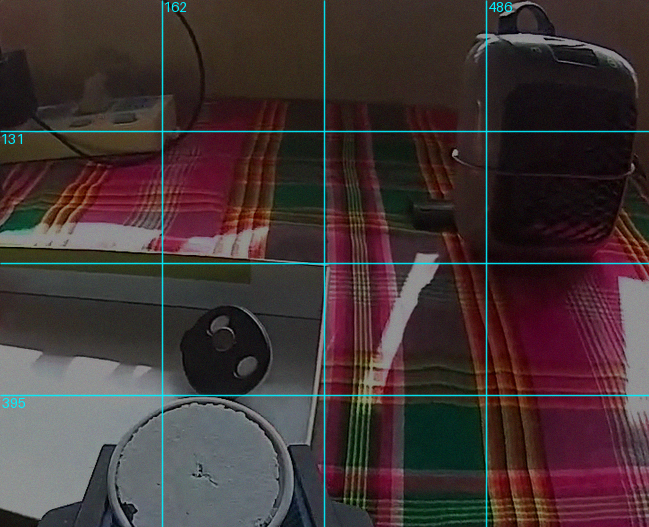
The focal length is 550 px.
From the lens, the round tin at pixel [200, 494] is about 9cm away.
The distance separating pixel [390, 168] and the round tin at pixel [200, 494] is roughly 36cm.
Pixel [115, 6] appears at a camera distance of 48cm.
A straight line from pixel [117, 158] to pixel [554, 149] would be 33cm long.
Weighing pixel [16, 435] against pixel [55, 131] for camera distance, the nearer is pixel [16, 435].
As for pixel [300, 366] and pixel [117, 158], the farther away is pixel [117, 158].
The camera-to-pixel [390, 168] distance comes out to 42cm.
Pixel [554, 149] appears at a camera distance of 28cm.
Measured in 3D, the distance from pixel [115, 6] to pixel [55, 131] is 16cm.
